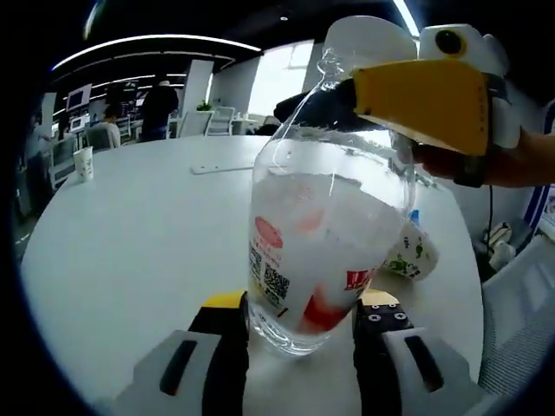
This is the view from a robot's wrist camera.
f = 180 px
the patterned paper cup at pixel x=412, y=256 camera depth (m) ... 0.163
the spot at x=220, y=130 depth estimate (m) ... 2.785
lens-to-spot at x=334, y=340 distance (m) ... 0.119
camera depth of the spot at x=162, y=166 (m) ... 0.364
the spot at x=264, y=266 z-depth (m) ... 0.071
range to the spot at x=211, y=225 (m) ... 0.217
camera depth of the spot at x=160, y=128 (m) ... 1.695
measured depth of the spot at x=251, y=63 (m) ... 3.442
